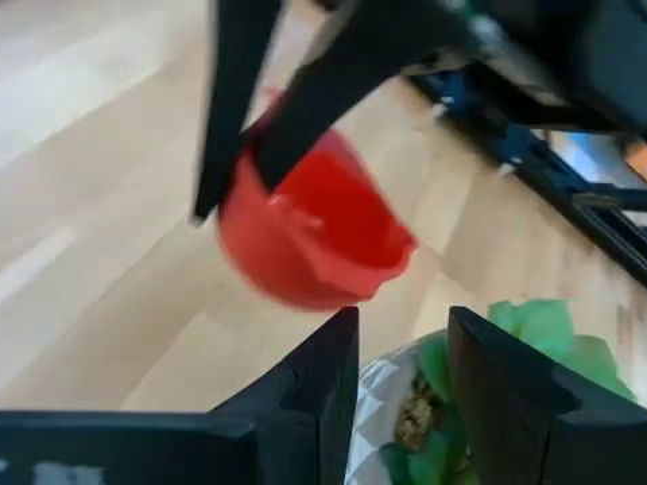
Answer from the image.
- How far is the spot at column 398, row 438 from me, looking through this camera?
- 16.1 cm or so.
- Please compare the spot at column 378, row 139 and the spot at column 38, row 310 and say which is nearer to the camera.
- The spot at column 38, row 310, I think.
- need distance the spot at column 239, row 49 to the spot at column 339, row 112
- Just about 2.8 cm.
